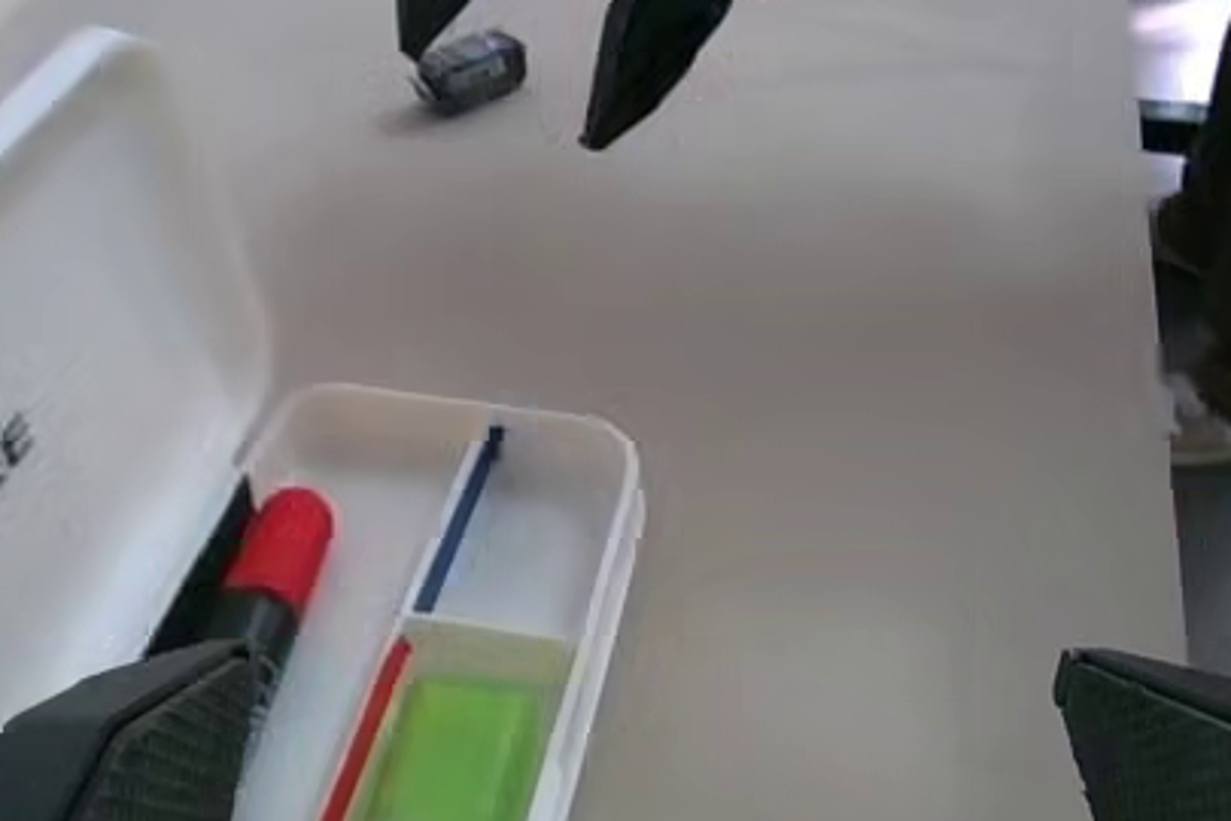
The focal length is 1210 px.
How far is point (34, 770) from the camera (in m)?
0.071
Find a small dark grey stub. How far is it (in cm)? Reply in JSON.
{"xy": [475, 71], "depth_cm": 38.0}
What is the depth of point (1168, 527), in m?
0.277
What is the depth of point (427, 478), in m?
0.283
